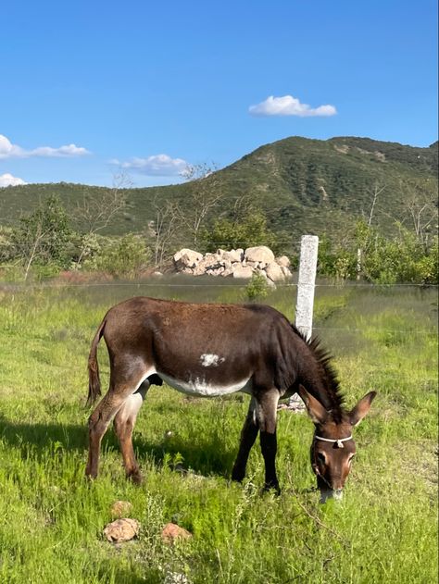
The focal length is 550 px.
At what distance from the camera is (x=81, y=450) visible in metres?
4.75

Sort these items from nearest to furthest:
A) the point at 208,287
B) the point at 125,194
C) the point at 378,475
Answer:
the point at 378,475 < the point at 208,287 < the point at 125,194

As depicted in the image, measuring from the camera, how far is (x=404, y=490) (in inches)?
197

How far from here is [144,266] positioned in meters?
9.28

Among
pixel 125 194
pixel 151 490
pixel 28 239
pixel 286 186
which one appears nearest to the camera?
pixel 151 490

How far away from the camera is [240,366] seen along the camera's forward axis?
174 inches

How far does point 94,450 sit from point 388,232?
105 ft

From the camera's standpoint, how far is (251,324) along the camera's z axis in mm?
4516

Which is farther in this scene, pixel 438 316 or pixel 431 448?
pixel 438 316

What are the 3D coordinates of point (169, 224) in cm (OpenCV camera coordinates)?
(-121, -162, 1326)

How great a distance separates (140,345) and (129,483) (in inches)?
40.9

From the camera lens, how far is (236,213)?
18375mm

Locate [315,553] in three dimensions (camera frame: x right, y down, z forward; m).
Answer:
(0.49, 1.34, 2.84)

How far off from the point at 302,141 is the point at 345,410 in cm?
6458

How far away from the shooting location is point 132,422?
15.1ft

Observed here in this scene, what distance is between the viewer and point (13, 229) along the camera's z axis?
10758 mm

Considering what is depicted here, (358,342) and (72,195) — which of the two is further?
(72,195)

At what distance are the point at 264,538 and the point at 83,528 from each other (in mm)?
1146

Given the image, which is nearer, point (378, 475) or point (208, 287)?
point (378, 475)

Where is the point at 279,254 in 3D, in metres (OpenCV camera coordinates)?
(1.70, -1.08, 15.77)

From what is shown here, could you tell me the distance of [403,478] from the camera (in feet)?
17.2

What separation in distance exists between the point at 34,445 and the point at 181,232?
31.3ft

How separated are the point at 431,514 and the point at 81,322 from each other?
5795 mm
